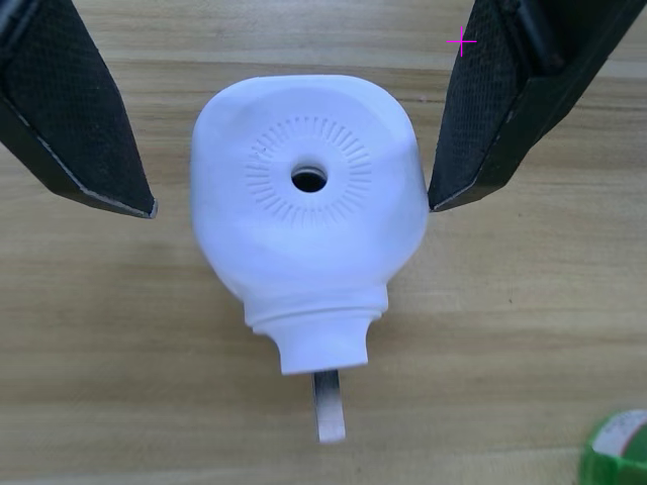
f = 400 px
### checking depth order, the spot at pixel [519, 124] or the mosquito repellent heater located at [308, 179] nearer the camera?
The spot at pixel [519, 124]

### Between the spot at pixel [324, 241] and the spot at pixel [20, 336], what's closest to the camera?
The spot at pixel [324, 241]

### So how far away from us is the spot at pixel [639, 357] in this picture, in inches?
Roughly 4.8 inches

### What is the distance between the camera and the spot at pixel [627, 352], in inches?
Roughly 4.8 inches

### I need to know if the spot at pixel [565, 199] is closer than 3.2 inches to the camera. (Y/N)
N

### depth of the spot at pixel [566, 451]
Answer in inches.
Roughly 4.4 inches

